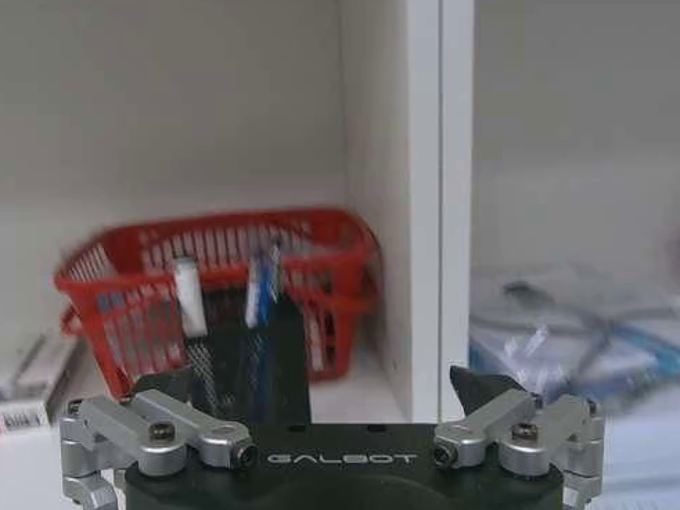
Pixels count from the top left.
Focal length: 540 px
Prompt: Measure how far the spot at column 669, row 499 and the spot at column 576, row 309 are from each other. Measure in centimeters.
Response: 20.4 cm

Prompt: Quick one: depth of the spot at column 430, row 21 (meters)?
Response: 0.302 m

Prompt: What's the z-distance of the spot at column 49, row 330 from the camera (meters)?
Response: 0.561 m

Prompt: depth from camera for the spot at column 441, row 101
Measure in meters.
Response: 0.316 m

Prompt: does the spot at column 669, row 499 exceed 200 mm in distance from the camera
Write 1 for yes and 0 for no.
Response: 1

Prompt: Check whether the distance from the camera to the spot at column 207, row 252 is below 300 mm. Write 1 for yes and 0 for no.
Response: 0

